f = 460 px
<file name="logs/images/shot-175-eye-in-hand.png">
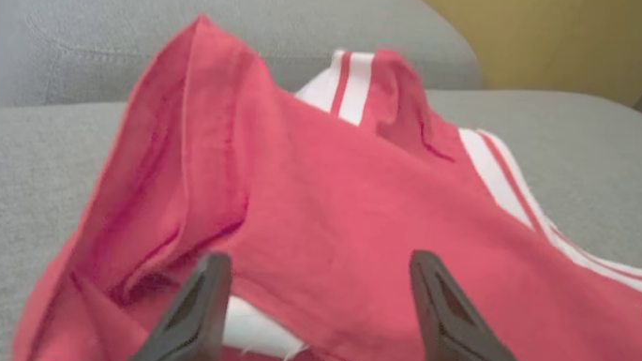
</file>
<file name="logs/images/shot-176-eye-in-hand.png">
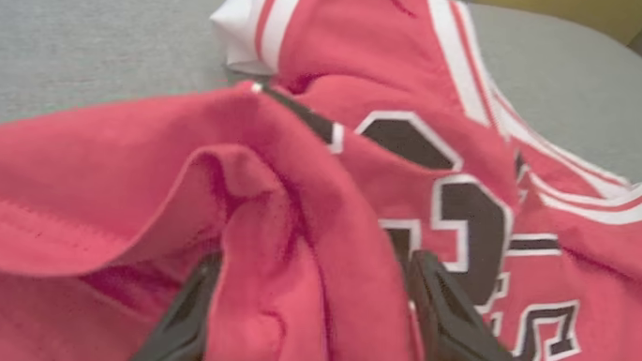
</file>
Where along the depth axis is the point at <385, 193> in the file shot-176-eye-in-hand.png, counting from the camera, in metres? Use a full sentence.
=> Relative to the camera, the point at <385, 193> in the file shot-176-eye-in-hand.png sits at a depth of 0.138 metres.
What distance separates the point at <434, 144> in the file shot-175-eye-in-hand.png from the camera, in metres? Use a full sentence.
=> The distance from the camera to the point at <434, 144> in the file shot-175-eye-in-hand.png is 0.191 metres.
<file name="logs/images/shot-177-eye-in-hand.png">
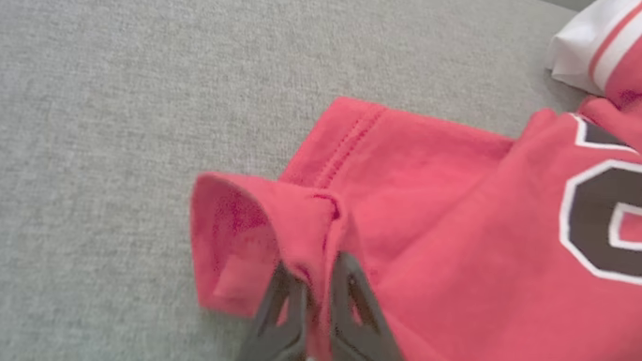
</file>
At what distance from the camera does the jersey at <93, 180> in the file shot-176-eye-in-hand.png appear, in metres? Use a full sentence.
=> The jersey at <93, 180> in the file shot-176-eye-in-hand.png has a depth from the camera of 0.108 metres.
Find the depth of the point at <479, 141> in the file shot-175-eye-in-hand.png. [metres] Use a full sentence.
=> The camera is separated from the point at <479, 141> in the file shot-175-eye-in-hand.png by 0.201 metres.
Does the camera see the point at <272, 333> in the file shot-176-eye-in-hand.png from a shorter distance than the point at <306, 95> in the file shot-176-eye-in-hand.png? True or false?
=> True.
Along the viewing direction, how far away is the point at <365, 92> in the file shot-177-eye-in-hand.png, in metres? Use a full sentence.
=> The distance between the lens and the point at <365, 92> in the file shot-177-eye-in-hand.png is 0.206 metres.
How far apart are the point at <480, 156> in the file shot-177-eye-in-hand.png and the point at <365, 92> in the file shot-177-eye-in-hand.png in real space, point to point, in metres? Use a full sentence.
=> The point at <365, 92> in the file shot-177-eye-in-hand.png lies at a distance from the point at <480, 156> in the file shot-177-eye-in-hand.png of about 0.056 metres.
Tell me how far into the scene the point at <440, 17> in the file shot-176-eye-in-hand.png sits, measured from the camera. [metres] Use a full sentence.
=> In camera coordinates, the point at <440, 17> in the file shot-176-eye-in-hand.png has a depth of 0.211 metres.
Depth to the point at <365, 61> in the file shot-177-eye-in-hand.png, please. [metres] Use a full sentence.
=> Measured from the camera, the point at <365, 61> in the file shot-177-eye-in-hand.png is 0.220 metres away.
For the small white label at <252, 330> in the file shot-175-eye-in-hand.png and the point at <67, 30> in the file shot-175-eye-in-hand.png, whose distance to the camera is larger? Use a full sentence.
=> Measured from the camera, the farther of the small white label at <252, 330> in the file shot-175-eye-in-hand.png and the point at <67, 30> in the file shot-175-eye-in-hand.png is the point at <67, 30> in the file shot-175-eye-in-hand.png.
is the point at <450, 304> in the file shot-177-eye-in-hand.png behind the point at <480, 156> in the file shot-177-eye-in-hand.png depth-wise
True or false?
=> False.
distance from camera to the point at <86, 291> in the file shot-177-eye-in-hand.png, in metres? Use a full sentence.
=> In camera coordinates, the point at <86, 291> in the file shot-177-eye-in-hand.png has a depth of 0.124 metres.
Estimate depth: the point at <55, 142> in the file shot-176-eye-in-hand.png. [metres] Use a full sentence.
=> By my estimate, the point at <55, 142> in the file shot-176-eye-in-hand.png is 0.107 metres from the camera.
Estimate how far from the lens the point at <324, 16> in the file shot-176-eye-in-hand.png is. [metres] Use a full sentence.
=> The point at <324, 16> in the file shot-176-eye-in-hand.png has a depth from the camera of 0.173 metres.
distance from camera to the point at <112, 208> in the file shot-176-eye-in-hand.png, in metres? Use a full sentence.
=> The distance from the camera to the point at <112, 208> in the file shot-176-eye-in-hand.png comes out to 0.108 metres.
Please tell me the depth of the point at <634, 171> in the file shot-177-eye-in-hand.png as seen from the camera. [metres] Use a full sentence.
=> The depth of the point at <634, 171> in the file shot-177-eye-in-hand.png is 0.169 metres.
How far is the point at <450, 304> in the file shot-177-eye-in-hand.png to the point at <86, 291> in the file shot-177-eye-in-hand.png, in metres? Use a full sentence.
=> distance from the point at <450, 304> in the file shot-177-eye-in-hand.png to the point at <86, 291> in the file shot-177-eye-in-hand.png is roughly 0.105 metres
